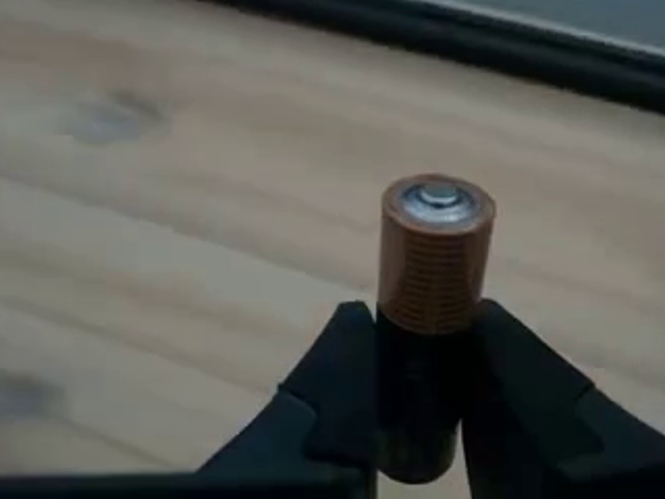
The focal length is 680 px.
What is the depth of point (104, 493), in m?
0.036
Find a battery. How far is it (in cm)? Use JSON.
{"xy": [437, 252], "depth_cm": 8.3}
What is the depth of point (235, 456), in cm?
6.1
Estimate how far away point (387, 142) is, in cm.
32.9
